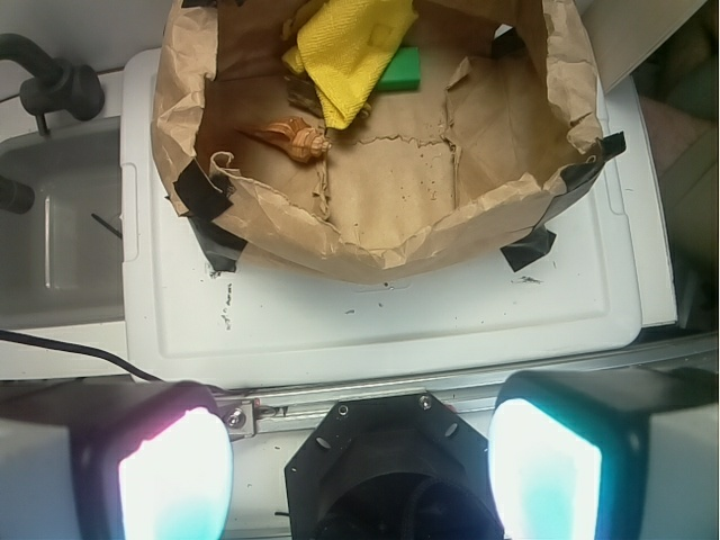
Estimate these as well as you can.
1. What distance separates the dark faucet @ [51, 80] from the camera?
0.284 meters or so.
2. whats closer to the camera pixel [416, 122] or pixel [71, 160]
That would be pixel [416, 122].
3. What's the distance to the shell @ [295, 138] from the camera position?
Maybe 0.275 meters.
